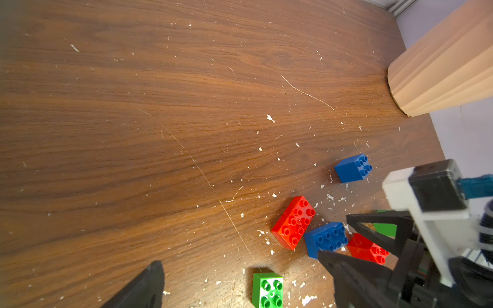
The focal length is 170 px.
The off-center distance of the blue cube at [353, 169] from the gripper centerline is 17.6 centimeters to the right.
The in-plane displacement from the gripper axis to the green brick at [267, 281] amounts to 2.5 centimeters to the right and 11.7 centimeters down.
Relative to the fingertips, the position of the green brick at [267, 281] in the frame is lower.
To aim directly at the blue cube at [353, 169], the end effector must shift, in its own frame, down.
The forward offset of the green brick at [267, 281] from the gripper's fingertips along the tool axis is 5.9 centimeters.
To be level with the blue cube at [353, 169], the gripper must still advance 18.7 centimeters.
